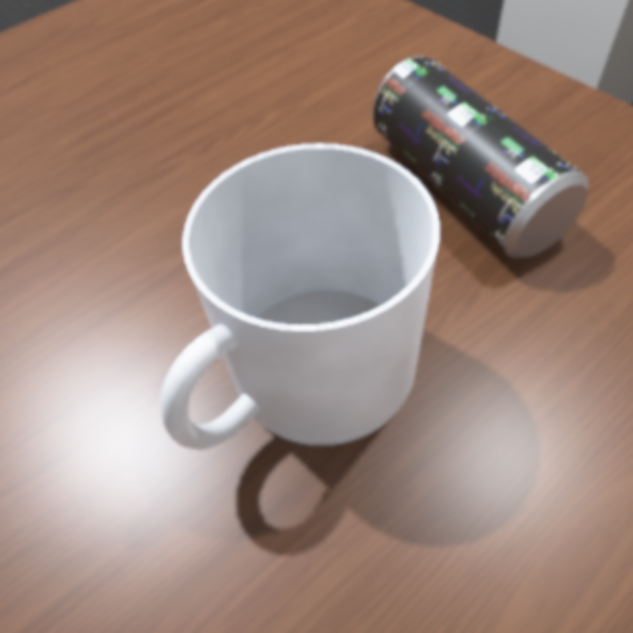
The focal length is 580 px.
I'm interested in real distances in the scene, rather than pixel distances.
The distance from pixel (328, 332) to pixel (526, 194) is 15 cm.
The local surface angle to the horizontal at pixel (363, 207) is 89°.
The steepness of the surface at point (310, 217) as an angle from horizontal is 89°.
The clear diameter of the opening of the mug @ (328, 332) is 9 cm.
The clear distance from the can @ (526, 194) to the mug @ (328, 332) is 6 cm.
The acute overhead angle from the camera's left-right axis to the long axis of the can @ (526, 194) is 60°.
